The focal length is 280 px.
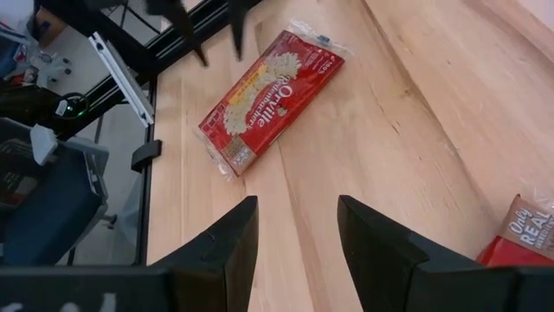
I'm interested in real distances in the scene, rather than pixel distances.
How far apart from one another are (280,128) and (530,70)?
20.5cm

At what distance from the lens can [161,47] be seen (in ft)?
1.591

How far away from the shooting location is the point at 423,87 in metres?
0.239

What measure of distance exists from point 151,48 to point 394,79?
16.16 inches

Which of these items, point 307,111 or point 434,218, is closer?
point 434,218

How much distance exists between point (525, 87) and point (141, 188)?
16.47 inches

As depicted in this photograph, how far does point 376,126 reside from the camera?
0.809ft

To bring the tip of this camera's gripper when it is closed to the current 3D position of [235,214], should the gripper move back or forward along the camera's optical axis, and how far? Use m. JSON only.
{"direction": "back", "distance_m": 0.024}

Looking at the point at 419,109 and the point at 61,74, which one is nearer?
the point at 419,109

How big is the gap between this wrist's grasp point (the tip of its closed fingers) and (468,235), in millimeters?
144

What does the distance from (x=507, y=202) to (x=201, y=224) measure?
0.878 feet

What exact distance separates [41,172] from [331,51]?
4.784 feet

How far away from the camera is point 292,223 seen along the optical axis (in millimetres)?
252

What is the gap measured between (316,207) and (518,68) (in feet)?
0.614

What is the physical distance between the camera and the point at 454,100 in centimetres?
22.2

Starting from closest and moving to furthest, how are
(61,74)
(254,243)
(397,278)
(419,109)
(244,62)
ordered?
(397,278)
(254,243)
(419,109)
(244,62)
(61,74)

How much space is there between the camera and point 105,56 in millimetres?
416

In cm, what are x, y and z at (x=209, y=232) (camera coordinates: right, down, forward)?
(-1.7, 2.0, 7.3)

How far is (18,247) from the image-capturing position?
1125 millimetres

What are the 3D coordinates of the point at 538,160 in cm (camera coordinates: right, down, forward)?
(17.3, 0.2, 18.1)

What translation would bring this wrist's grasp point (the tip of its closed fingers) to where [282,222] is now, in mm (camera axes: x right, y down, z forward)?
(-4, 41, 147)

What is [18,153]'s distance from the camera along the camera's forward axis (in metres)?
1.178

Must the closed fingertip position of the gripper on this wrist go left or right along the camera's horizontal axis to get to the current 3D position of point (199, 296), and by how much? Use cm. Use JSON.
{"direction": "left", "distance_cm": 2.2}

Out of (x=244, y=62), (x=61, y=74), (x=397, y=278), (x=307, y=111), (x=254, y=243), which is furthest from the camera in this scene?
(x=61, y=74)

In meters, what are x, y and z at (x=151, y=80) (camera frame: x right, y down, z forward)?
(-0.217, -0.135, 0.487)

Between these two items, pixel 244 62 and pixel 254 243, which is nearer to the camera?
pixel 254 243

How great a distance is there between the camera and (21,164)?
1190 millimetres
